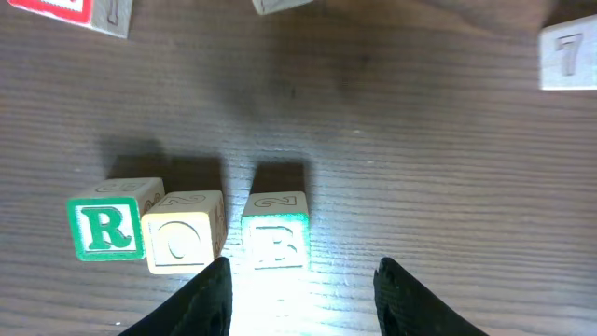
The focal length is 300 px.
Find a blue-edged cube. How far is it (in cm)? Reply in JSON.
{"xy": [274, 220], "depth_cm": 13.1}
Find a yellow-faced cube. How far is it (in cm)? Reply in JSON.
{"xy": [183, 223], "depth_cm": 12.9}
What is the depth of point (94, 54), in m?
0.140
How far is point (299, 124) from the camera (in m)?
0.153
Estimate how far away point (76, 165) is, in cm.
15.2
